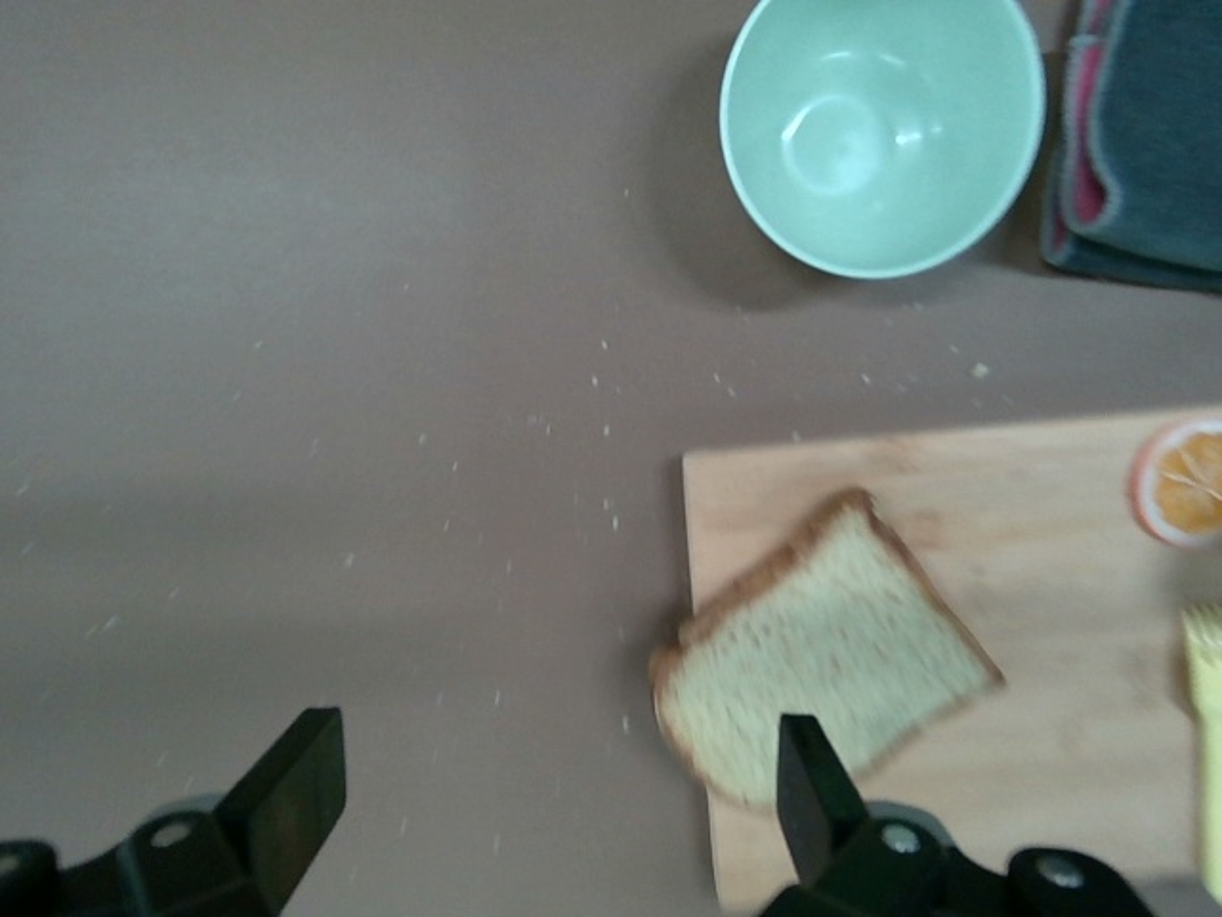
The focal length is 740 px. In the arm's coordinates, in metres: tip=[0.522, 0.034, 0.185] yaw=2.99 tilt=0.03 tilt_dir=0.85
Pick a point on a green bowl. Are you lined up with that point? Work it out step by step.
Green bowl: pixel (884, 119)
Going straight down, the gripper lands at: (595, 529)
Gap right in the picture ≈ 0.125 m
Gap up in the picture ≈ 0.181 m
Picture right, in the arm's axes = (cos(yaw), sin(yaw)) = (cos(2.99), sin(2.99)) = (-0.989, 0.151)
Picture up, in the arm's axes = (-sin(yaw), cos(yaw)) = (-0.151, -0.989)
Move = gap right * picture right + gap up * picture up = 0.125 * (-0.989, 0.151) + 0.181 * (-0.151, -0.989) = (-0.151, -0.160) m
Target = tip + move = (0.522, 0.034) + (-0.151, -0.160) = (0.371, -0.126) m
Length of the move = sqrt((-0.151)^2 + (-0.160)^2) = 0.220 m
Lined up (within 0.02 m)? 0.220 >= 0.02, so no
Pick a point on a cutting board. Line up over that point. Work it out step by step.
Cutting board: pixel (1075, 755)
Going straight down, the gripper lands at: (595, 529)
Gap right in the picture ≈ 0.236 m
Gap up in the picture ≈ -0.115 m
Picture right, in the arm's axes = (cos(yaw), sin(yaw)) = (cos(2.99), sin(2.99)) = (-0.989, 0.151)
Picture up, in the arm's axes = (-sin(yaw), cos(yaw)) = (-0.151, -0.989)
Move = gap right * picture right + gap up * picture up = 0.236 * (-0.989, 0.151) + (-0.115) * (-0.151, -0.989) = (-0.216, 0.149) m
Target = tip + move = (0.522, 0.034) + (-0.216, 0.149) = (0.306, 0.183) m
Length of the move = sqrt((-0.216)^2 + 0.149^2) = 0.262 m
Lined up already (within 0.02 m)? 0.262 >= 0.02, so no
